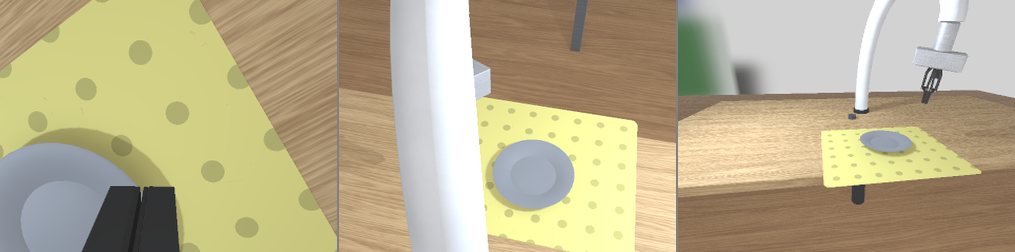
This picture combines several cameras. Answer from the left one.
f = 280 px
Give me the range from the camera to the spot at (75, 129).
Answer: 9.6 in
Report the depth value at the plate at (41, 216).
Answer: 10.4 in
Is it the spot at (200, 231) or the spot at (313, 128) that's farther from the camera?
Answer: the spot at (200, 231)
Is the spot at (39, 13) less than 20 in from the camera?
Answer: yes
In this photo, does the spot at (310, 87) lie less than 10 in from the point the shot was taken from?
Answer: yes
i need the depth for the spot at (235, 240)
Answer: 9.5 in
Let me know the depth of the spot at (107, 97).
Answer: 9.1 in
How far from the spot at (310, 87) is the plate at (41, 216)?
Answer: 10.2 in
